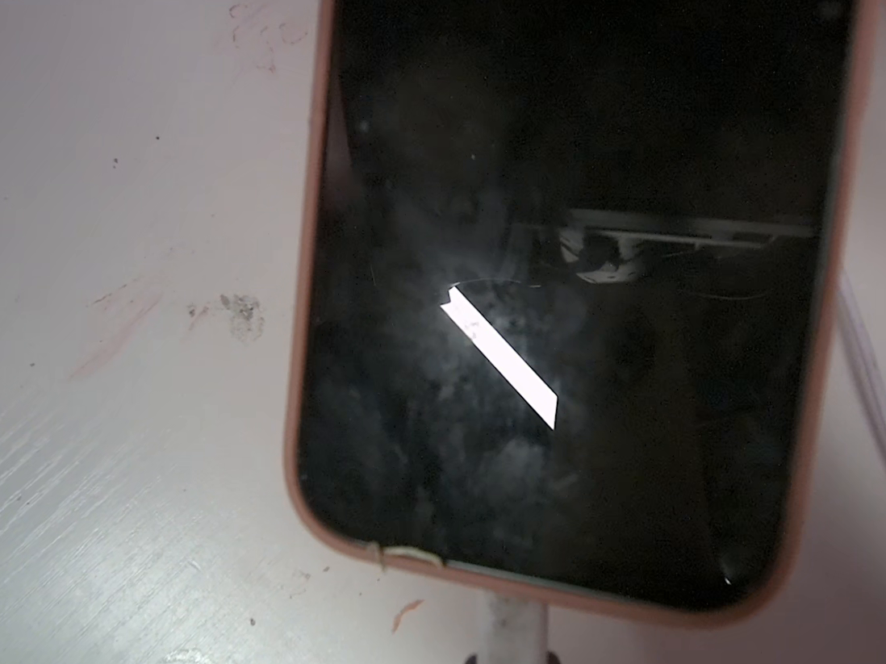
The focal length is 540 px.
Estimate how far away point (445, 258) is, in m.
0.081
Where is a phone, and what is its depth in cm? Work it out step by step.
Location: (587, 71)
Edge pixels: (306, 220), (836, 265)
Size in the image = √((836 - 306)² + (265 - 220)²) = 532 px
Physical size ≈ 7.6 cm
Depth = focal length · physical size / size in the image = 540 · 7.6 / 532 = 7.7 cm
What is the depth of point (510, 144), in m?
0.079
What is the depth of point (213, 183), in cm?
19.0
